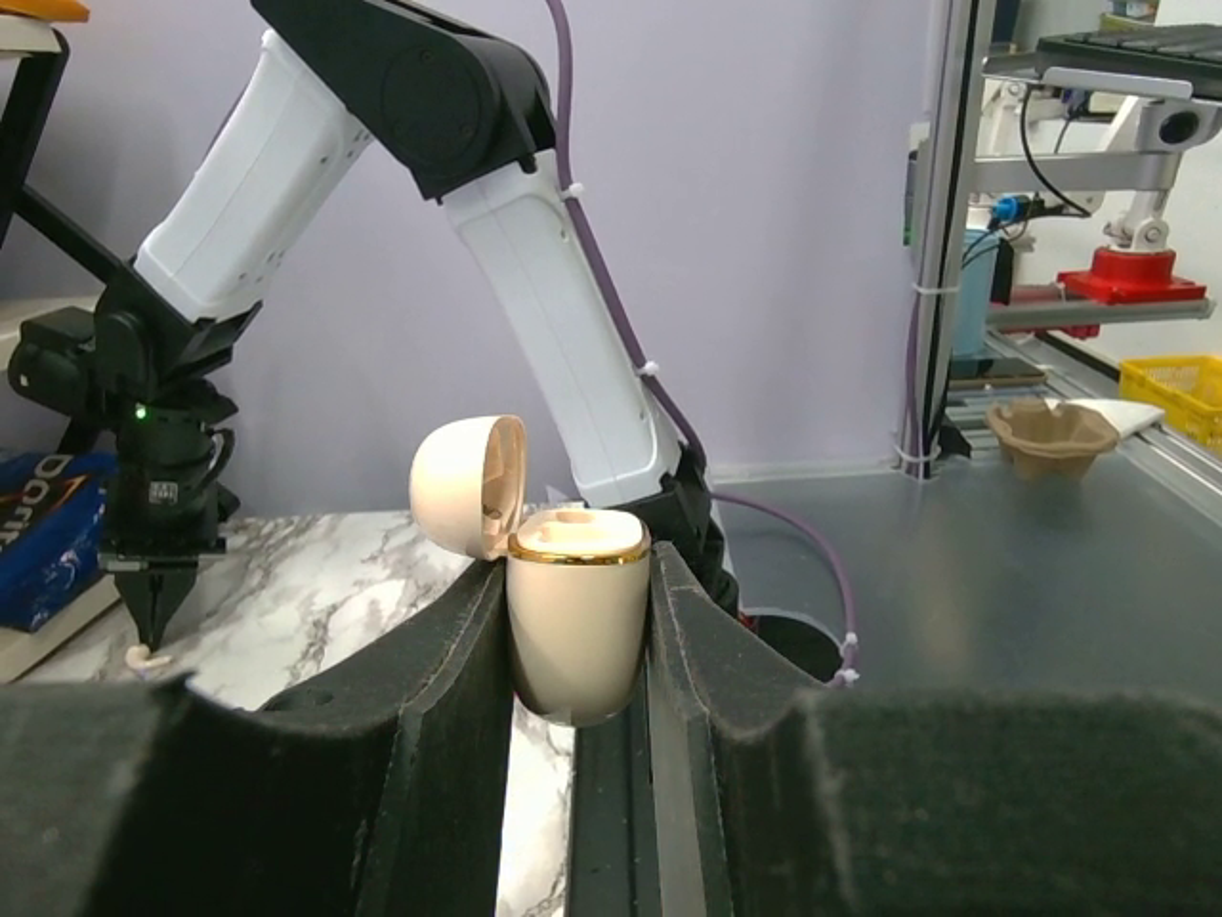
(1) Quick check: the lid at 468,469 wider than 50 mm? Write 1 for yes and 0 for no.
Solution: 0
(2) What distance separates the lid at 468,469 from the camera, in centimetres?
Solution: about 12.7 cm
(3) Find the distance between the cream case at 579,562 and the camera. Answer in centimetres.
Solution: about 12.1 cm
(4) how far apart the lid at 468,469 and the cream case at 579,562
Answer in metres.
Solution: about 0.025 m
